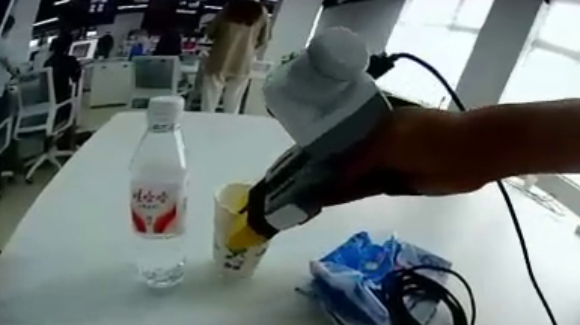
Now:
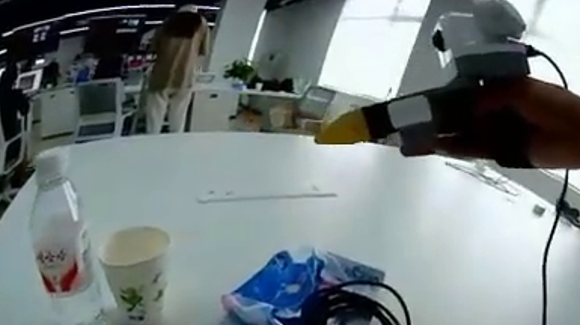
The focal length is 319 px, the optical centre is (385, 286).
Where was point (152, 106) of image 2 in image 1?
[208, 87]
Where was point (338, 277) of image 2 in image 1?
[410, 262]
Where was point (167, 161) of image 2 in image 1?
[237, 139]
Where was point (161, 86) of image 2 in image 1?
[218, 69]
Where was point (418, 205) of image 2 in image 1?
[472, 211]
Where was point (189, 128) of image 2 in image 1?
[243, 112]
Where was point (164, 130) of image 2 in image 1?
[219, 111]
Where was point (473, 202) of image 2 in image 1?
[521, 216]
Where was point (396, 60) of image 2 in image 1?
[452, 70]
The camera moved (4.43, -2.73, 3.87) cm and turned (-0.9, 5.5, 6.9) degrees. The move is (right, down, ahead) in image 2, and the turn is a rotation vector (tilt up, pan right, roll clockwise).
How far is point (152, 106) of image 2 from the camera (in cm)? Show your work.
Match in image 1: (208, 87)
Lens distortion: too large to triangulate
Depth ≈ 168.3 cm
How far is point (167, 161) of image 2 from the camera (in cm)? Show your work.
Match in image 1: (237, 139)
Lens distortion: too large to triangulate
Depth ≈ 56.9 cm
